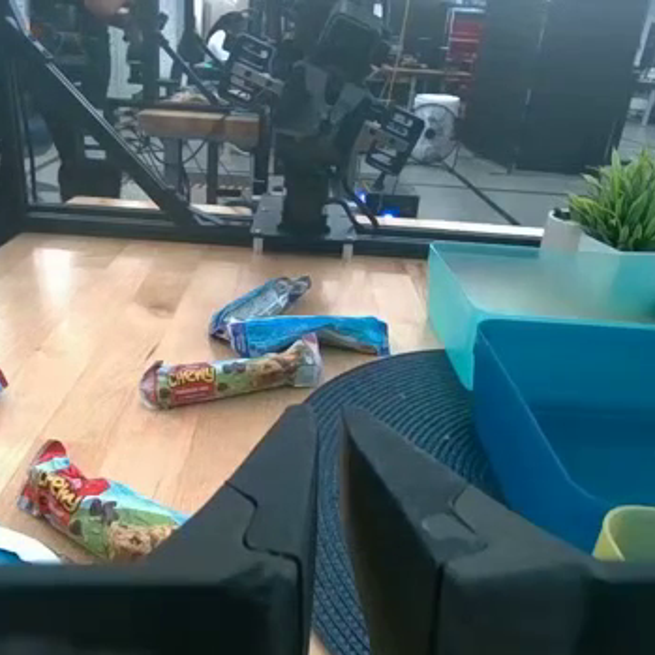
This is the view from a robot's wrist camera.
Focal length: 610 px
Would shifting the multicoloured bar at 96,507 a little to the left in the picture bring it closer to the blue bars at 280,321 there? No.
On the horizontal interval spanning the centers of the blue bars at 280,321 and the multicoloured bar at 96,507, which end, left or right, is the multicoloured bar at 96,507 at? Left.
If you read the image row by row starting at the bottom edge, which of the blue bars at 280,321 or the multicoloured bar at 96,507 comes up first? The multicoloured bar.
